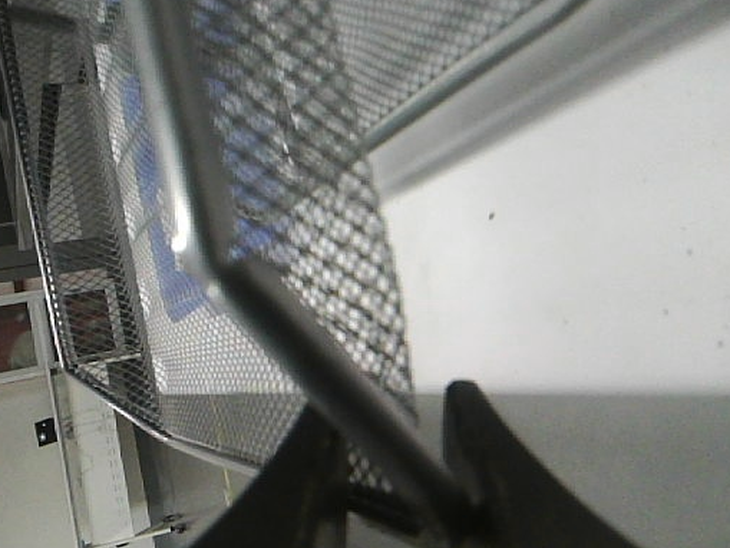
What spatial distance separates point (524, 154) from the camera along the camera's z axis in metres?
0.209

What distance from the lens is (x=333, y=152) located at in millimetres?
117

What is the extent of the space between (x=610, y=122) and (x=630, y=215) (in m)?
0.025

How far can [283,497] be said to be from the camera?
0.082 m

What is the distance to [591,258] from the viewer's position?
193mm

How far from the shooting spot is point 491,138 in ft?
0.726

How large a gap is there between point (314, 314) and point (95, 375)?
24.6cm

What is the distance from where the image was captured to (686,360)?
0.174 meters

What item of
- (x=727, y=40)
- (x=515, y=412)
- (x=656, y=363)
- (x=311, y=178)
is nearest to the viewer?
(x=311, y=178)

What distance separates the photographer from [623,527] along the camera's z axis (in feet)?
0.679

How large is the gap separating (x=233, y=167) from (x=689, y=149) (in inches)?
4.38

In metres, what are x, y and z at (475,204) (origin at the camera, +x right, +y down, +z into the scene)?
(0.037, -0.023, 0.234)

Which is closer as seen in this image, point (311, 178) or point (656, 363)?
point (311, 178)

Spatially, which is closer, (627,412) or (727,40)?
(727,40)

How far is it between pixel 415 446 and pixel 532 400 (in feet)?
0.511

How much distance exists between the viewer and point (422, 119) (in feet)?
0.832

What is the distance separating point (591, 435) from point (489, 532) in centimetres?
14.2

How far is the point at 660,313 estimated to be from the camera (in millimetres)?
177

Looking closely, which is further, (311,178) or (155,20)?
(311,178)

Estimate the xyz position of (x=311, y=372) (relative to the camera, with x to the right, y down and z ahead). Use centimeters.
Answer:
(-0.5, 1.0, 7.3)

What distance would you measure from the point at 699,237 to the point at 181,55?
0.447 feet

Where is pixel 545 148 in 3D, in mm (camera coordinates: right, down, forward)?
(52, -36, 201)

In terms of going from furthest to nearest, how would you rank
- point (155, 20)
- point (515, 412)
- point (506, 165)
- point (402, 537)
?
1. point (515, 412)
2. point (506, 165)
3. point (402, 537)
4. point (155, 20)
